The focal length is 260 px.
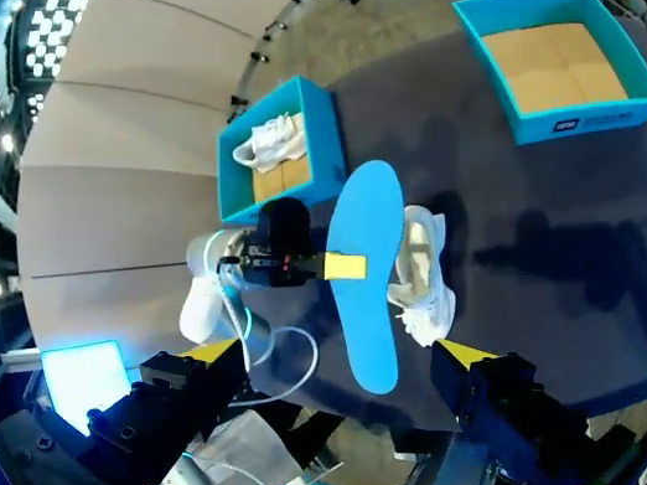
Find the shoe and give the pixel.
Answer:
(423, 268)

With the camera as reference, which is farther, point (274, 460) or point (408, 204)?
point (274, 460)

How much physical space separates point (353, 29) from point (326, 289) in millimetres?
1892

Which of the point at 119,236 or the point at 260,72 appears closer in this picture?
the point at 119,236

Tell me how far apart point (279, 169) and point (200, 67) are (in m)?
1.91

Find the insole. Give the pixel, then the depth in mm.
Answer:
(369,271), 250 mm

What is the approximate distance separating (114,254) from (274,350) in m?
1.37

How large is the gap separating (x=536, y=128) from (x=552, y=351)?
0.44 meters

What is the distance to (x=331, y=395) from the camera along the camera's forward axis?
69.8 centimetres

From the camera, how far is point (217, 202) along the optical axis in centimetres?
197.8

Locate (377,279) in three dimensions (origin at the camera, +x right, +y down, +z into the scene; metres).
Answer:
(0.051, 0.036, 0.244)

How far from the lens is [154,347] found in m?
1.57

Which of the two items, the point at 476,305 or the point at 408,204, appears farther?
the point at 408,204

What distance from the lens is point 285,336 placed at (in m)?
0.80

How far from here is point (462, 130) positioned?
460mm

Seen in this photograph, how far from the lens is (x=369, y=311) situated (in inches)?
9.85

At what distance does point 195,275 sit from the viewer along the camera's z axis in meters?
0.43

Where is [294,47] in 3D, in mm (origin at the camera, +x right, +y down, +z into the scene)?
(-282, -1708, 1821)

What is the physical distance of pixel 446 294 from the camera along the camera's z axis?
47.2cm
